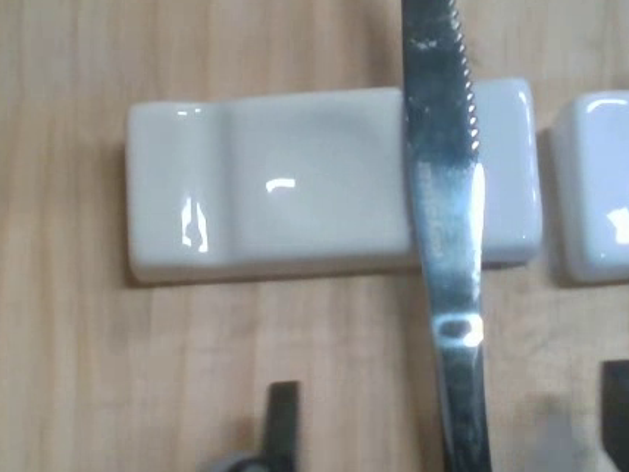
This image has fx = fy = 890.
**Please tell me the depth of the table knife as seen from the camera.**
21.6 cm.

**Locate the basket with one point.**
No basket in this image.

